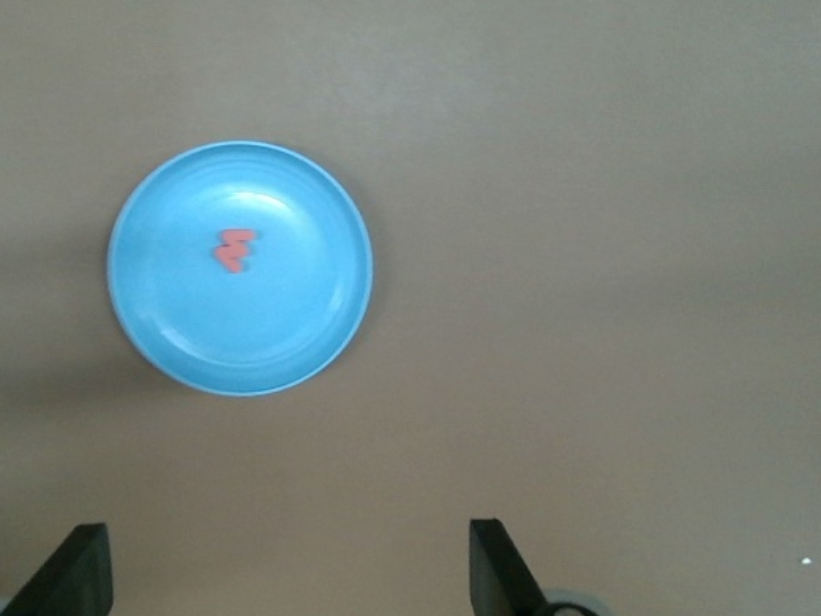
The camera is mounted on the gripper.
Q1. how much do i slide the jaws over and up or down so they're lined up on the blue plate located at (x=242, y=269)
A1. left 5.7 centimeters, then up 5.2 centimeters

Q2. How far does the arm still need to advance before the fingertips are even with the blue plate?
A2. 32.7 centimeters

